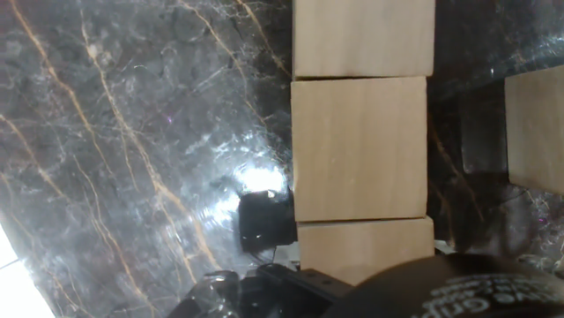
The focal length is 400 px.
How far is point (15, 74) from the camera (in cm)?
22.1
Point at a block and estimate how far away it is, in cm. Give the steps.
Pixel: (359, 117)
Edge pixels: (358, 80), (362, 219)
Apparent span = sqrt((362 - 358)**2 + (219 - 80)**2) = 139 px
Actual span ~ 6.0 cm
Depth = focal length * actual span / apparent span = 400 * 6.0 / 139 = 17.3 cm
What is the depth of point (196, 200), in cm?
22.9
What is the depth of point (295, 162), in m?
0.170
